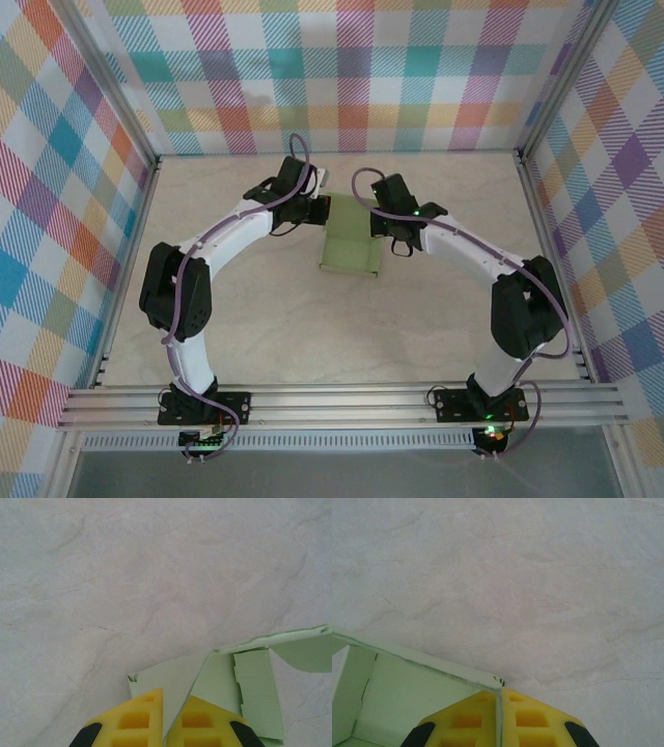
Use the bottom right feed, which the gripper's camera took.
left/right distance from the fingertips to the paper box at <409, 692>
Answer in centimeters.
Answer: Left: 9.6 centimeters
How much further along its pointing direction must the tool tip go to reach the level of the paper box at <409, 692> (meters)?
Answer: 0.099 meters
